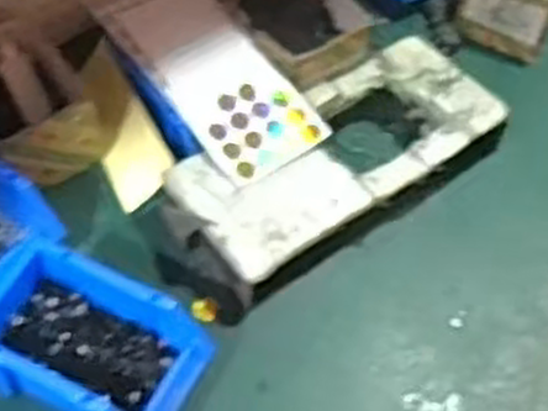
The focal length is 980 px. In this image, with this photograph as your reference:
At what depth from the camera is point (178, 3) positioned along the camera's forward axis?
1014mm

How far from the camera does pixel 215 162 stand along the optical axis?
921 millimetres

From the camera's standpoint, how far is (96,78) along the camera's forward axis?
3.378ft

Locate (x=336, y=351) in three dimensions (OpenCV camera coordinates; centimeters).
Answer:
(5.6, 13.1, 88.8)

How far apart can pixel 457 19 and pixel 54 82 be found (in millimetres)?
461

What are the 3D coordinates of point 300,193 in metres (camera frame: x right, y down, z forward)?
(0.025, -0.012, 0.920)

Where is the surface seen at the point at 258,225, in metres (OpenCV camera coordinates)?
(-0.014, 0.018, 0.896)

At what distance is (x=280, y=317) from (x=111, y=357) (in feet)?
0.51

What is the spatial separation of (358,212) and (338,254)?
5.1cm

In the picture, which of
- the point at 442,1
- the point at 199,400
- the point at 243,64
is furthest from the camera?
the point at 442,1

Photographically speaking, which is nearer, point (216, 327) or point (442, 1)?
point (216, 327)

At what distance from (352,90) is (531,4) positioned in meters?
0.23

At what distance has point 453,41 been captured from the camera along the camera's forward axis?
1.12 m

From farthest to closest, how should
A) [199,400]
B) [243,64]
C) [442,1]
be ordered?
[442,1]
[243,64]
[199,400]

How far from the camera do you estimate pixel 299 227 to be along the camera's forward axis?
2.972ft

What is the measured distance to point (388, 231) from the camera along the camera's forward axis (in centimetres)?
97.3

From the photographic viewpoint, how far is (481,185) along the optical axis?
39.87 inches

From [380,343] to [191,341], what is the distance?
0.591ft

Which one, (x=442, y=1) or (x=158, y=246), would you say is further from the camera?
(x=442, y=1)

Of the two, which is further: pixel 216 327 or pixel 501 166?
pixel 501 166

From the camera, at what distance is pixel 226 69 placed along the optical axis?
0.97 m

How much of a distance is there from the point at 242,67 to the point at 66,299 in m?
0.28

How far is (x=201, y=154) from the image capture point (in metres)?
0.93
